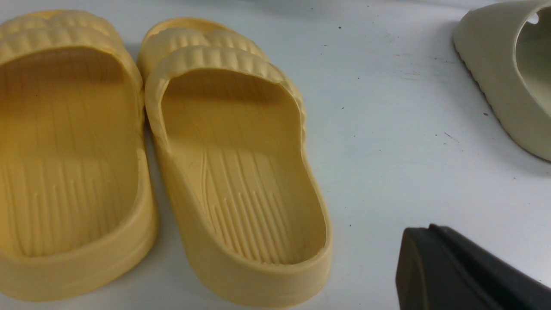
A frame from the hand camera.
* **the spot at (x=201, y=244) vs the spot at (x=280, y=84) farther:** The spot at (x=280, y=84)
